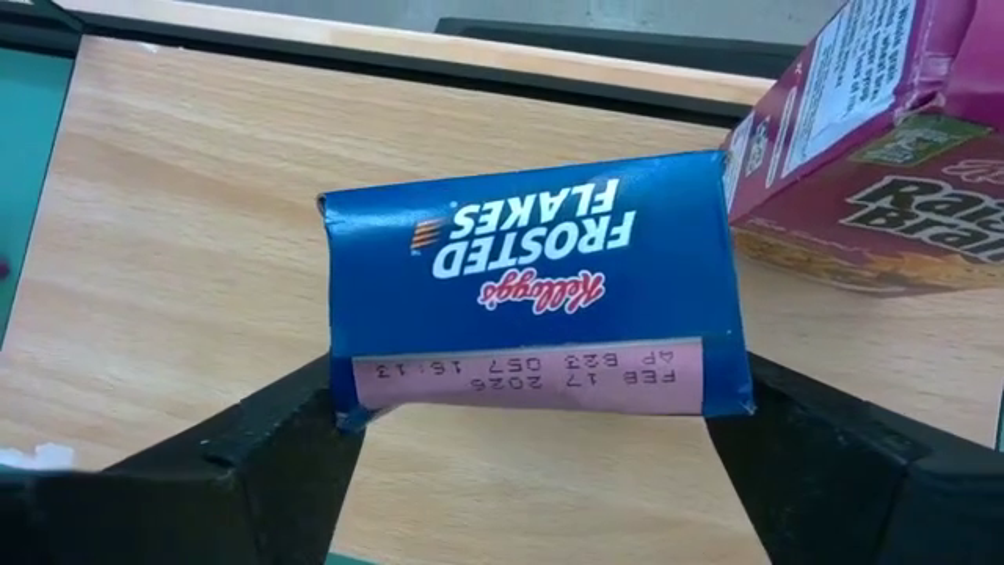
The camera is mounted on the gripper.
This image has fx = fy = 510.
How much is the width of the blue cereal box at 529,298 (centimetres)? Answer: ~3.4 centimetres
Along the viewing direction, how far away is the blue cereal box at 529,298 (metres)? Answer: ~0.071 metres
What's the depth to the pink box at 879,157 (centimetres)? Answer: ~9.4 centimetres
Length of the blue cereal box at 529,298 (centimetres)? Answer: ~5.8 centimetres
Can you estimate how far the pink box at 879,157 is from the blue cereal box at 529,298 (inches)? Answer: ~3.0 inches
